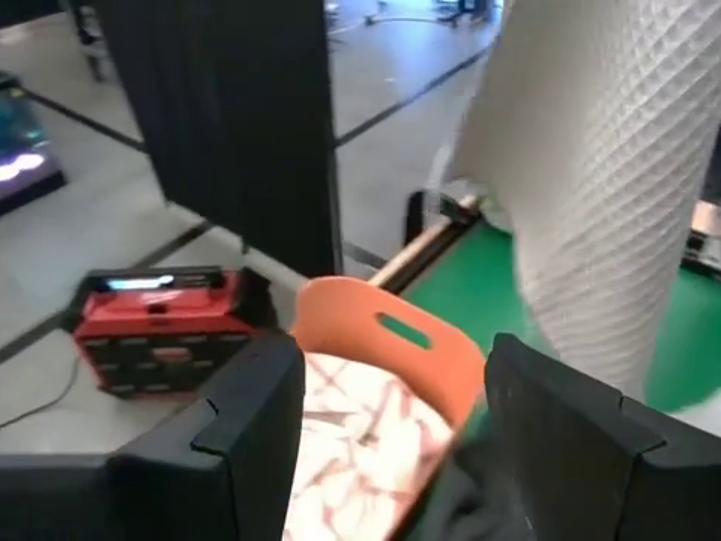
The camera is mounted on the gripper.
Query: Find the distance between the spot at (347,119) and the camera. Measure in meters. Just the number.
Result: 2.99
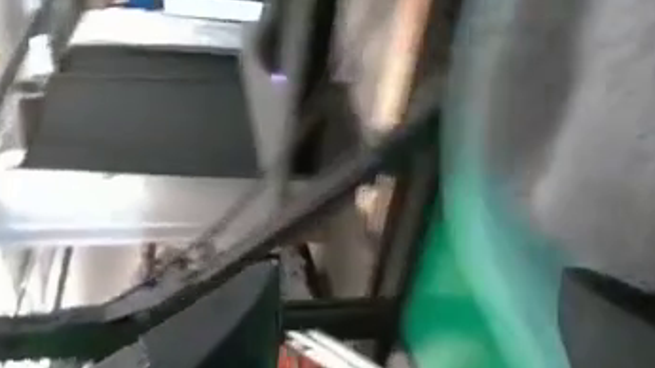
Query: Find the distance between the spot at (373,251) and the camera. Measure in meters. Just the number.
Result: 0.61
